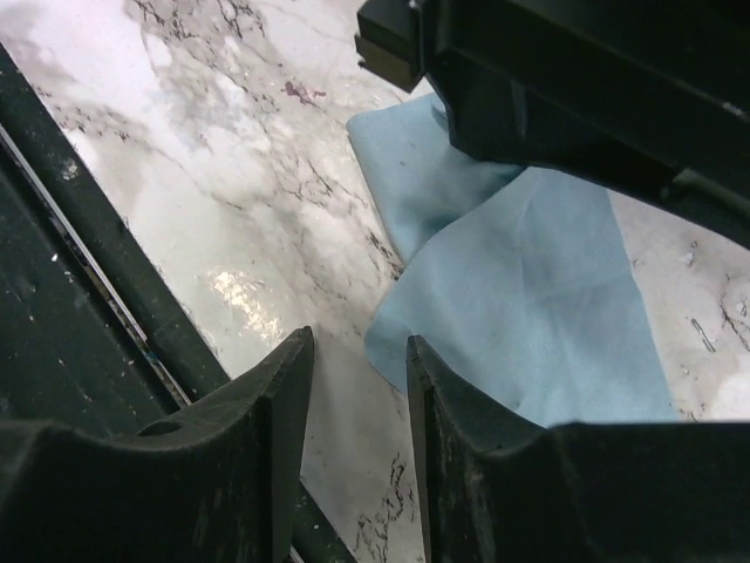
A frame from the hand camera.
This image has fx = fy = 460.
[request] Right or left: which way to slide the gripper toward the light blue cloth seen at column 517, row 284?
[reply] Right, judging by the image.
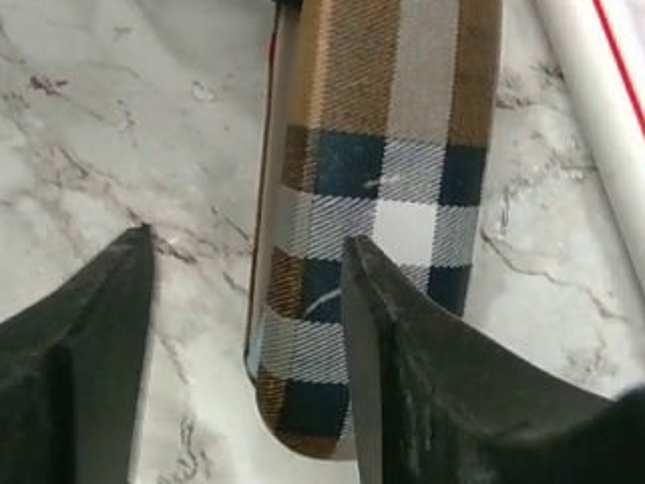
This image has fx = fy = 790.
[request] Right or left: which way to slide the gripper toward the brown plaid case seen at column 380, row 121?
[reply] Right, judging by the image.
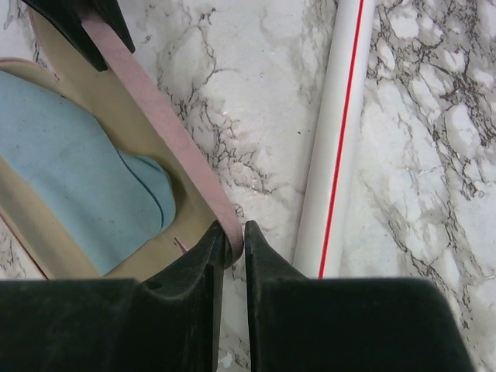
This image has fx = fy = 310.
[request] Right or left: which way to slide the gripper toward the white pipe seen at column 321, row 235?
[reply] Right, judging by the image.
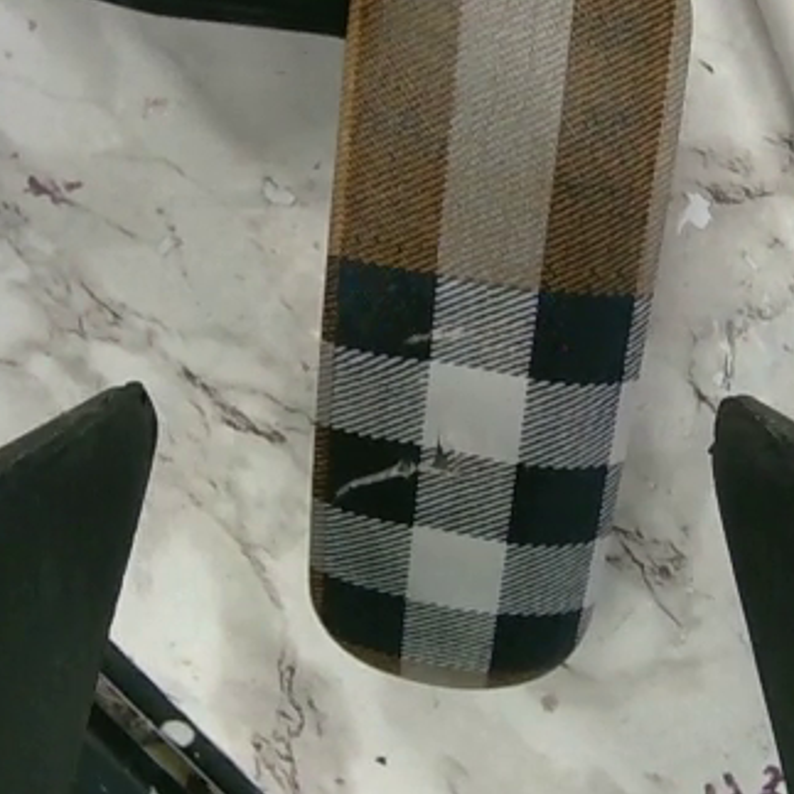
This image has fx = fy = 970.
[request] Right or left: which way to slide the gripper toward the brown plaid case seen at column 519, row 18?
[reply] Right, judging by the image.
